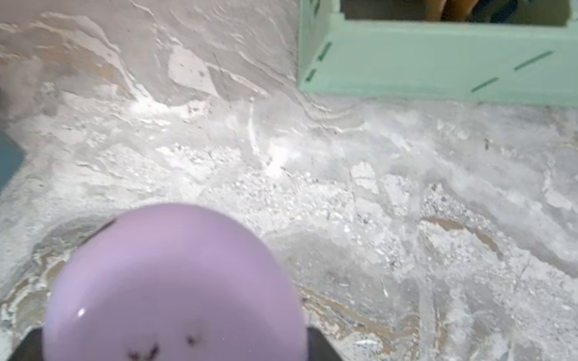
> Please tell me the depth of point (381,137) as seen from the camera.
(a) 0.455m (b) 0.261m (c) 0.150m
b
> Report the depth value at the lilac round earphone case near (174,338).
(a) 0.078m (b) 0.170m
a
> How far does the camera sit from point (187,196)?
(a) 0.247m (b) 0.054m (c) 0.116m
a
> How far away from the viewer does point (397,217) sit?
(a) 0.259m (b) 0.120m
a
> Depth reading at point (30,161)?
(a) 0.238m (b) 0.122m (c) 0.062m (d) 0.465m
a
> Estimate depth: point (133,101).
(a) 0.358m (b) 0.247m
b
